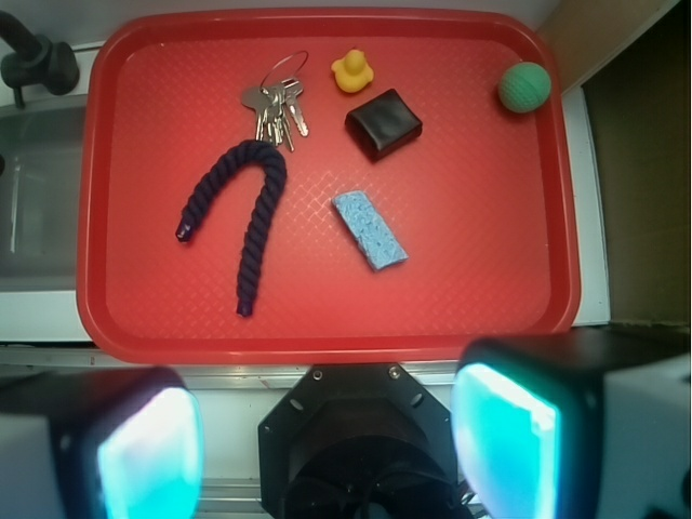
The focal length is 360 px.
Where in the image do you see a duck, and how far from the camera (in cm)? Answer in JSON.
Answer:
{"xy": [353, 72], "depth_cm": 29.2}

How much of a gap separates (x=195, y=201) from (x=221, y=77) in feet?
0.392

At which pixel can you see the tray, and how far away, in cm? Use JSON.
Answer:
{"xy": [120, 215], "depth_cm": 29.5}

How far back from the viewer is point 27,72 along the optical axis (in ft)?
0.923

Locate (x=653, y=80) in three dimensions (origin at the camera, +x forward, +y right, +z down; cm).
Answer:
(24.0, 24.9, -14.1)

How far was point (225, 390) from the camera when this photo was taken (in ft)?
0.935

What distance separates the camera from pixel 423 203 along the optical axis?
0.301 m

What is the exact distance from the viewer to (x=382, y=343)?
283mm

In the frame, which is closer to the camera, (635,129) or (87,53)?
(635,129)

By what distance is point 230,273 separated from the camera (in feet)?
0.959

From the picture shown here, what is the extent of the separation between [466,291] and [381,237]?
0.088m

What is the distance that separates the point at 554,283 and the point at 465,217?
0.094 meters

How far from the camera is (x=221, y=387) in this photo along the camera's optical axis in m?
0.285

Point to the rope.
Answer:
[261,218]

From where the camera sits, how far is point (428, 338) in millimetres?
287

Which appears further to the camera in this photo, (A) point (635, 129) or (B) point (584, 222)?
(B) point (584, 222)

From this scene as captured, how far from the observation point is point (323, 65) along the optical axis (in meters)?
0.312

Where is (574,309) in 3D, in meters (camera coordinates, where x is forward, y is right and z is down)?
(0.286, 0.205, 0.038)

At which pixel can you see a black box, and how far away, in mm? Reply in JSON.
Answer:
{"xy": [383, 122], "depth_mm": 284}

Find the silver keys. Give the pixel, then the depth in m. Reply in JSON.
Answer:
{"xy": [276, 107], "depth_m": 0.301}

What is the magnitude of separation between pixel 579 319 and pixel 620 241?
0.076 metres

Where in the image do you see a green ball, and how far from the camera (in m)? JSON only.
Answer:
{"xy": [523, 88], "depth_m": 0.283}
